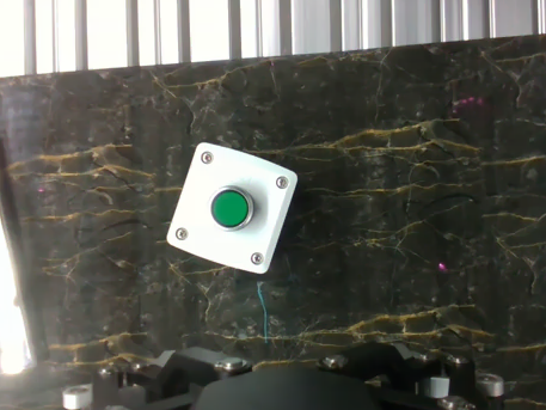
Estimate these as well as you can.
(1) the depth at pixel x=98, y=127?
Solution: ~42cm
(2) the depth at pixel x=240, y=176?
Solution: ~35cm
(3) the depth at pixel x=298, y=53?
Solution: ~42cm
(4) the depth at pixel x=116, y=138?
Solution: ~42cm
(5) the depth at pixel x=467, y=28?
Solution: ~42cm
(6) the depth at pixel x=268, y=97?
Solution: ~42cm
